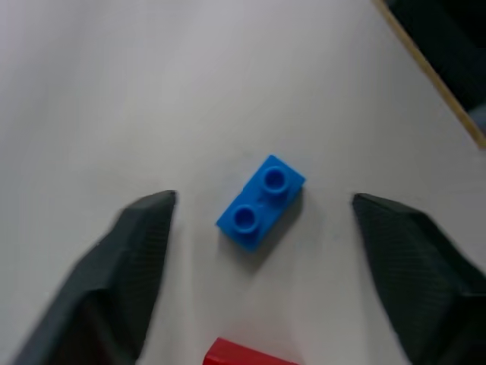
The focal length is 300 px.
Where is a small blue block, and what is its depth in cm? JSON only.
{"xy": [248, 218], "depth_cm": 10.5}
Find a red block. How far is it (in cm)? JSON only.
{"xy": [225, 353], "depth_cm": 9.8}
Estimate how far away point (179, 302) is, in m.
0.107
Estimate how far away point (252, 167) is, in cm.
11.5
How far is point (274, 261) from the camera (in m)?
0.109
